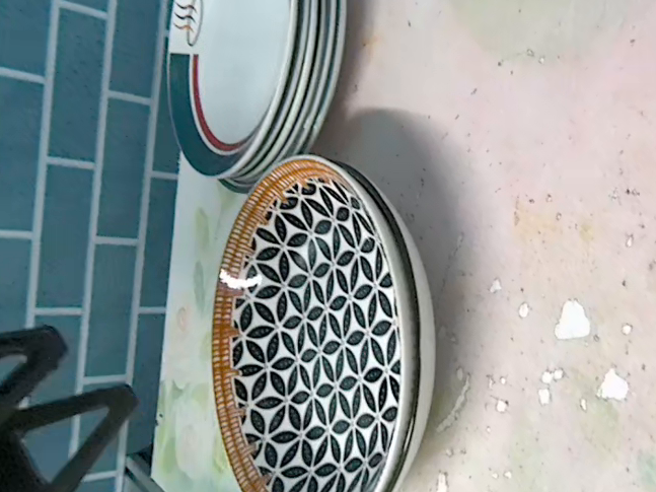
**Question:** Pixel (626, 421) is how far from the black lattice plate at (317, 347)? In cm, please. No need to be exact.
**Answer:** 23cm

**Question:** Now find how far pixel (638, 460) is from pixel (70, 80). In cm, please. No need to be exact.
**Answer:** 60cm

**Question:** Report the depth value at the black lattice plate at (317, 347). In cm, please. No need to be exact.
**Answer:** 46cm

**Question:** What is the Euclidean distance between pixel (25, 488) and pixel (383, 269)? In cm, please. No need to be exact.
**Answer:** 20cm

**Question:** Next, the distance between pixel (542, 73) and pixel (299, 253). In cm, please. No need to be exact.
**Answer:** 21cm

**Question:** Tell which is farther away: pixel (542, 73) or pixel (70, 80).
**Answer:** pixel (70, 80)

